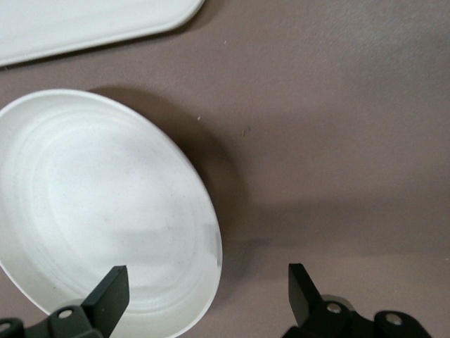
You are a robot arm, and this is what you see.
How far in front of the end effector tip, along its axis, is the plate near [100, 193]? Answer in inches. Tell me briefly.
Answer:
2.0 inches or so.
How far is the plate near [100, 193] laterally from where the fingertips are? Answer in inches. Tell me briefly.
Answer:
Probably 3.4 inches to the left.
Up or down, in the image from the gripper's camera, to point the fingers at the plate near [100, 193]? Tell me briefly.
Answer:
In the picture, up.
